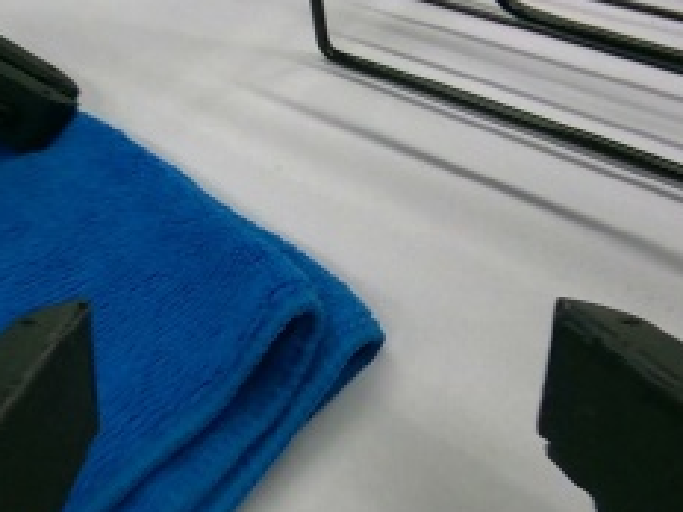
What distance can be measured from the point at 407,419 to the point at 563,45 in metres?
0.143

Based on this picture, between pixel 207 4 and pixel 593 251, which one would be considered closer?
pixel 593 251

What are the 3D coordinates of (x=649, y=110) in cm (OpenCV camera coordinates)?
(8.9, -4.2, 20.3)

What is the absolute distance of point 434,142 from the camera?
0.203 metres

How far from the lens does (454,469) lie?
0.140m

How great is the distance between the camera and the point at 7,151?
0.200 meters

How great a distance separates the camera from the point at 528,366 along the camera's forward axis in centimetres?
15.5

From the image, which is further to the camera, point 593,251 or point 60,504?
point 593,251

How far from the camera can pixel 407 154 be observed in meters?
0.201

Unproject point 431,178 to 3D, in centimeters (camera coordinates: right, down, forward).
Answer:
(2.6, -2.2, 19.4)

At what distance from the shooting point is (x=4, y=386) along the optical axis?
0.218 feet

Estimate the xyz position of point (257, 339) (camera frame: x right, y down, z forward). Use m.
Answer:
(-0.019, 0.019, 0.144)

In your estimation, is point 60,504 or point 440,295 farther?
point 440,295

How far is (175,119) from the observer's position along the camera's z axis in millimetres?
222

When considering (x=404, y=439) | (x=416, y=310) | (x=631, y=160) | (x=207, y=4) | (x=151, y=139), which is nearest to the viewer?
(x=404, y=439)

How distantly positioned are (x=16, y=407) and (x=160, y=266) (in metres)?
0.101

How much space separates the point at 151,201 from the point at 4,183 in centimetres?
5.4

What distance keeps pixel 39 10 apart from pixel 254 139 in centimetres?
14.6

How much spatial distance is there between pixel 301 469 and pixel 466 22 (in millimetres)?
170

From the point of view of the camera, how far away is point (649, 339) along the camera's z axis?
0.086 m

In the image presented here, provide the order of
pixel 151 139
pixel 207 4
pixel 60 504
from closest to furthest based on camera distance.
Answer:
pixel 60 504
pixel 151 139
pixel 207 4

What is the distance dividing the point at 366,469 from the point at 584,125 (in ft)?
0.405

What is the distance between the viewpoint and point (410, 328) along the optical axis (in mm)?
163
